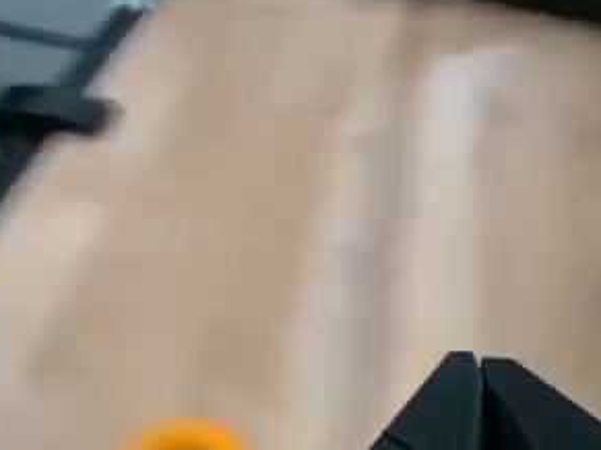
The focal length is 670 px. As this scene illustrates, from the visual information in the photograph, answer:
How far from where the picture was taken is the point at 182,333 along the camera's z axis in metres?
0.278

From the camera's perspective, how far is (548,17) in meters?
0.505

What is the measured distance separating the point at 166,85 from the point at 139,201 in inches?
3.76

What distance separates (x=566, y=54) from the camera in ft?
1.534

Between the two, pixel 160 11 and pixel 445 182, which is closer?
pixel 445 182

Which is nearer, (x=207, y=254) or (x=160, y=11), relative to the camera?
(x=207, y=254)

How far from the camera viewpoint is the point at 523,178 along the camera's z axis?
363 mm

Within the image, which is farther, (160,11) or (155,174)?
(160,11)

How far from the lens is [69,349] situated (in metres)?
0.271

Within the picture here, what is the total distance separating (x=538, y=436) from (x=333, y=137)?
0.316 meters

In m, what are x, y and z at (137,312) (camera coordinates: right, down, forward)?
(-0.065, 0.036, 0.285)

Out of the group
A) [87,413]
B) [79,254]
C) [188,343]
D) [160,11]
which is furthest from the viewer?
[160,11]

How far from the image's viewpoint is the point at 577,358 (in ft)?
0.914

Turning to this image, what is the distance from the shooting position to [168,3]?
464mm

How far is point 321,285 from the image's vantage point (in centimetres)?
30.0

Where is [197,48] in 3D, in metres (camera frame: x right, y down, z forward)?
(-0.060, -0.107, 0.429)

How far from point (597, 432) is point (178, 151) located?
30.9cm

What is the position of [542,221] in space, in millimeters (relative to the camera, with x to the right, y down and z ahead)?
(128, -2, 339)

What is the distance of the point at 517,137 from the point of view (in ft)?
1.284

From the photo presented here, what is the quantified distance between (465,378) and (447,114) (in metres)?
0.331

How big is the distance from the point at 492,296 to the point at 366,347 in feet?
0.225

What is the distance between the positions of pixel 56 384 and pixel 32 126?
6.14 inches

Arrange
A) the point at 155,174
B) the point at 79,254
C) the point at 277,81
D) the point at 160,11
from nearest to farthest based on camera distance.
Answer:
the point at 79,254 < the point at 155,174 < the point at 277,81 < the point at 160,11
